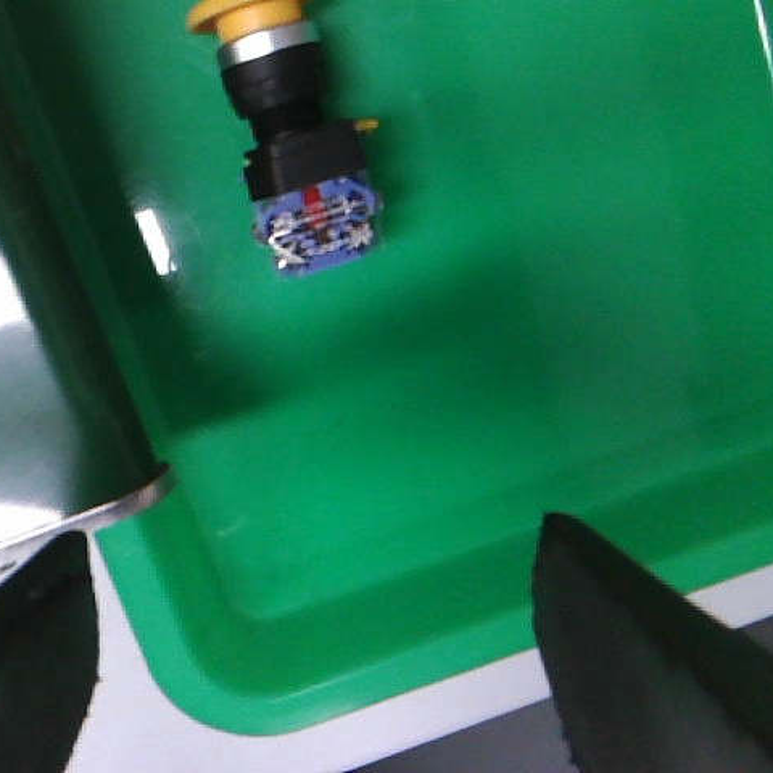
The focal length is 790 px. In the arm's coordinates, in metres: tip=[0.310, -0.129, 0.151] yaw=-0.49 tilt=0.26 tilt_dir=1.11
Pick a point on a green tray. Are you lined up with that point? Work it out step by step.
Green tray: pixel (580, 329)
Where the gripper would land: (322, 424)
Gap right in the picture ≈ 0.083 m
Gap up in the picture ≈ 0.029 m
Picture right, in the arm's axes = (cos(yaw), sin(yaw)) = (cos(-0.49), sin(-0.49)) = (0.882, -0.471)
Picture up, in the arm's axes = (-sin(yaw), cos(yaw)) = (0.471, 0.882)
Move = gap right · picture right + gap up · picture up = 0.083 · (0.882, -0.471) + 0.029 · (0.471, 0.882) = (0.087, -0.014) m
Goal = tip + move = (0.310, -0.129) + (0.087, -0.014) = (0.397, -0.143) m
Length of the move = √(0.087² + (-0.014)²) = 0.088 m
Lined up (within 0.02 m)? 0.088 ≥ 0.02, so no
